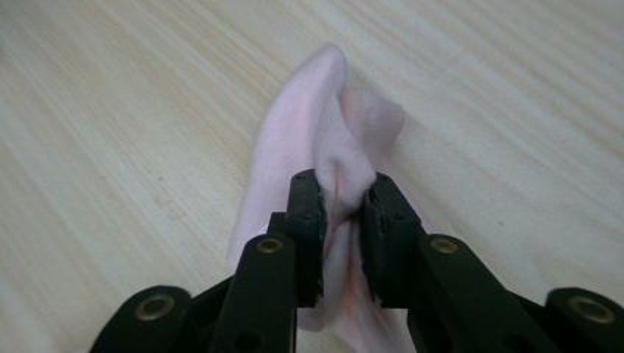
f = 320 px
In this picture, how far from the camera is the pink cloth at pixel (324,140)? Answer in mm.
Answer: 96 millimeters
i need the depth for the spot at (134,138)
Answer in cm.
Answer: 14.9 centimeters
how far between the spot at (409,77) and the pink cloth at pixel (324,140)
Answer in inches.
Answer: 2.5 inches
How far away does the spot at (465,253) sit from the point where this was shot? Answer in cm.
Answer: 6.7 centimeters
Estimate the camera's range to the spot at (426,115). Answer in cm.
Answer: 13.4 centimeters
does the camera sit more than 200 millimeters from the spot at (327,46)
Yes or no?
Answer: No
